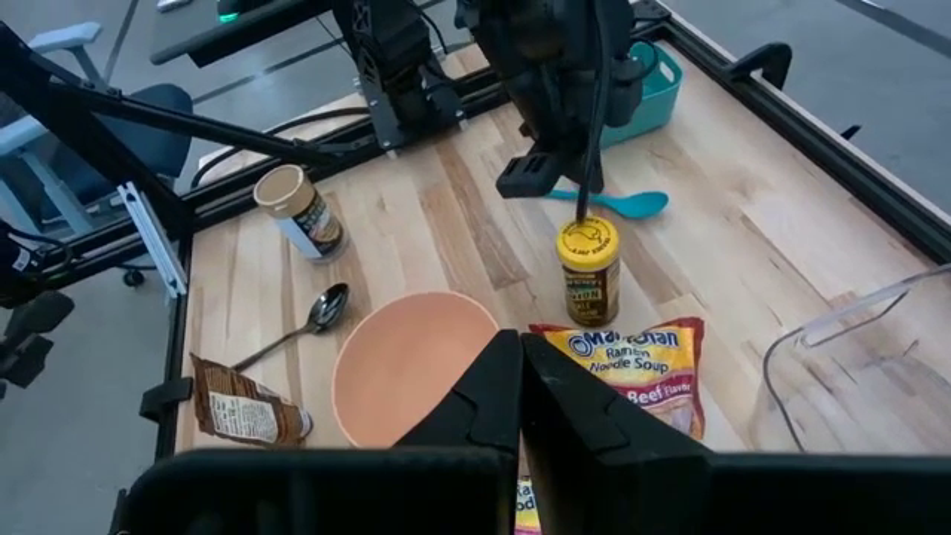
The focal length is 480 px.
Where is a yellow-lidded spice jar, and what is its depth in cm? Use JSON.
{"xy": [589, 244], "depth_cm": 37.7}
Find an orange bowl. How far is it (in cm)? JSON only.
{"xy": [410, 349], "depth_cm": 45.5}
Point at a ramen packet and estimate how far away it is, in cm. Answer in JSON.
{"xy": [645, 363], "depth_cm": 36.1}
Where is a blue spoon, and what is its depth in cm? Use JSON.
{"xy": [639, 207], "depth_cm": 51.7}
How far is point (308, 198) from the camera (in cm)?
52.1
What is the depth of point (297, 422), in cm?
45.2
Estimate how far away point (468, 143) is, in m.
0.650
